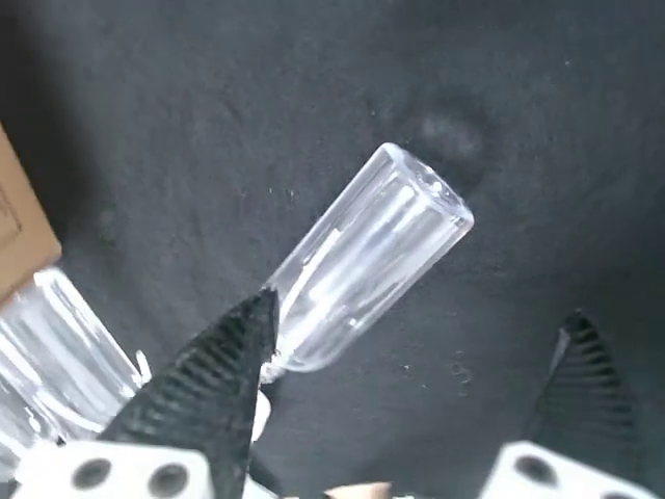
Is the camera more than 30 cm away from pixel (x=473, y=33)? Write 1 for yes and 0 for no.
0
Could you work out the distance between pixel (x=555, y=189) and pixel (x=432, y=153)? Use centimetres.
I get 4.8 cm.
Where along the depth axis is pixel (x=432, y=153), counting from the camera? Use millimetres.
It's 173 mm away.
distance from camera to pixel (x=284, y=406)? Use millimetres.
Somewhere near 242 mm.
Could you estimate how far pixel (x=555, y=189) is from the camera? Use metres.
The camera is 0.177 m from pixel (x=555, y=189).
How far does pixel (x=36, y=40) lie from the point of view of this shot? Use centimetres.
16.4 cm from the camera.
